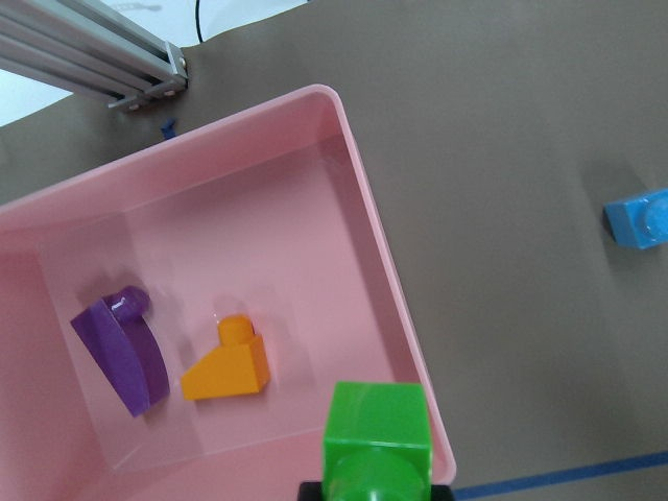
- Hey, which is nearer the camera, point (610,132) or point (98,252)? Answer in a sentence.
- The closer one is point (610,132).
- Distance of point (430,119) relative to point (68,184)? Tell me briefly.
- 10.0 in or so.
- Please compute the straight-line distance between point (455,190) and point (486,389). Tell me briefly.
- Around 6.1 in.
